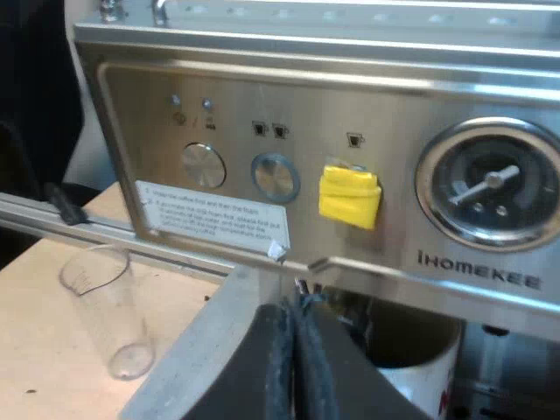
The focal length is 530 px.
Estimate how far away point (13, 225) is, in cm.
70.4
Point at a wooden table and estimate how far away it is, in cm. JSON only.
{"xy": [35, 350], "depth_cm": 51.3}
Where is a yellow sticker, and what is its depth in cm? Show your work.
Pixel: (349, 196)
Edges: (318, 188), (380, 203)
Span in pixels = sqrt((380 - 318)^2 + (203 - 188)^2) = 64 px
Actual span: about 2.2 cm
Depth = focal length * actual span / span in pixels = 530 * 2.2 / 64 = 18.2 cm
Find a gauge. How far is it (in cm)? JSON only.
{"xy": [490, 185], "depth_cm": 16.7}
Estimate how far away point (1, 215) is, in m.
0.71
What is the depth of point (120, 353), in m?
0.46
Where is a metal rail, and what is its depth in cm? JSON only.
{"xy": [87, 226], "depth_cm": 65.4}
